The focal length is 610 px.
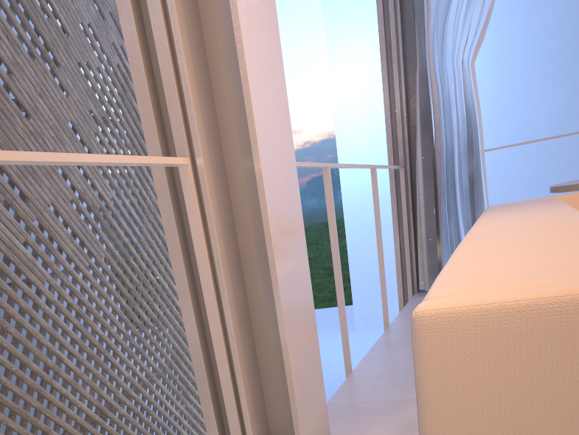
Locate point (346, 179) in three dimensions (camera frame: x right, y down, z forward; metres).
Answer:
(0.76, -0.45, 9.11)

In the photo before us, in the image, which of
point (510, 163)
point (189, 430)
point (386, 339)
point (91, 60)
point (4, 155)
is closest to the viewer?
point (4, 155)

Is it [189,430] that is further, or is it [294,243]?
[189,430]

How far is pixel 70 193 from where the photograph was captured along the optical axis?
3.40 metres

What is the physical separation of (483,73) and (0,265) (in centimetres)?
705

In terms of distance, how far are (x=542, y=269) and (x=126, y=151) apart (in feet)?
13.1

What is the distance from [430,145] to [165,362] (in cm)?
247

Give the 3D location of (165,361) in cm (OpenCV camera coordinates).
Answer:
(-86, 93, 421)

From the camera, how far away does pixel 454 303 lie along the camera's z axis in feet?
0.99

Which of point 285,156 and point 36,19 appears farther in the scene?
point 36,19

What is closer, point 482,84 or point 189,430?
point 189,430

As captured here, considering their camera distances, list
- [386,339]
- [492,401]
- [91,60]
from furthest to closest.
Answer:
[91,60]
[386,339]
[492,401]

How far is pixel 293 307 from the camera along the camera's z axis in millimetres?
910

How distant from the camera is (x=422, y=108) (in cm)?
252

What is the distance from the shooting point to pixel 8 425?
7.97 ft

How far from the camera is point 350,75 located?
904 cm

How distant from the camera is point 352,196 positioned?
9090 millimetres

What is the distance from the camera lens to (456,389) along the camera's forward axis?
297 mm

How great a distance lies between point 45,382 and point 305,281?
230cm

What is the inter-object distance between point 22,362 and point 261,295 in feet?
6.92

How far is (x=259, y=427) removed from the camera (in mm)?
920

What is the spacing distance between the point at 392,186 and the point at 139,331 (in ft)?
6.60

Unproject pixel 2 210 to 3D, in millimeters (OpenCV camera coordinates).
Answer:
(-1238, -37, 2807)
